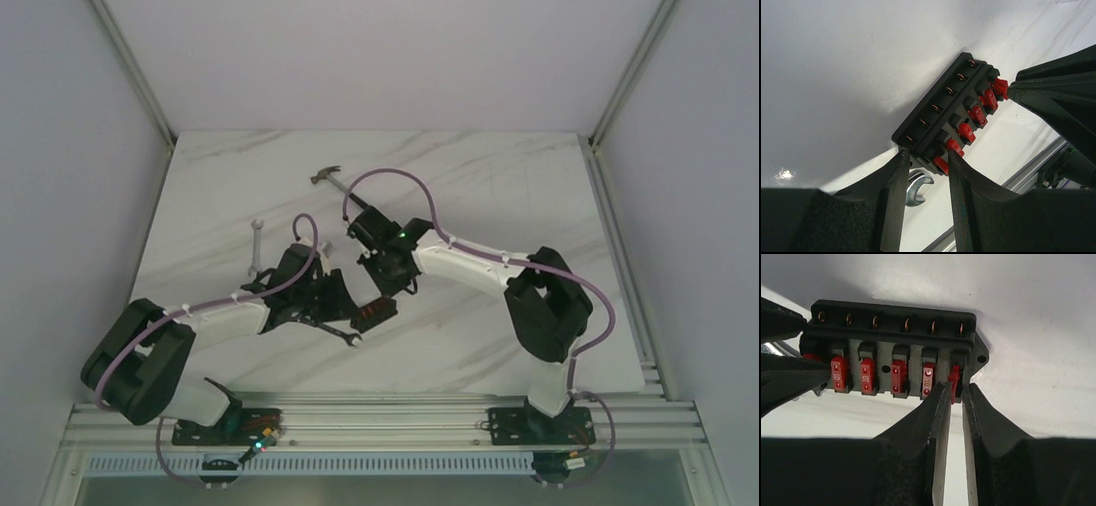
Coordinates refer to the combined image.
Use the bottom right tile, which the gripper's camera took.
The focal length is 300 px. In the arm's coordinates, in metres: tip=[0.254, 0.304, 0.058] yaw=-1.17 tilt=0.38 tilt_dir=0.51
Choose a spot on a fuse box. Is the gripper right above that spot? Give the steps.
Fuse box: at (894, 331)
Where the gripper would land: (951, 380)
Error right in the image ≈ -0.030 m
Error up in the image ≈ 0.020 m
Image right, in the arm's axes = (cos(yaw), sin(yaw)) = (cos(-1.17), sin(-1.17)) = (0.390, -0.921)
Image up, in the arm's axes = (-sin(yaw), cos(yaw)) = (0.921, 0.390)
Move = error right × image right + error up × image up = -0.030 × (0.390, -0.921) + 0.020 × (0.921, 0.390) = (0.007, 0.035) m
New position = tip + move = (0.254, 0.304) + (0.007, 0.035) = (0.261, 0.339) m
Length of the move = √(0.007² + 0.035²) = 0.036 m
Lined up (within 0.02 m)? 0.036 ≥ 0.02, so no
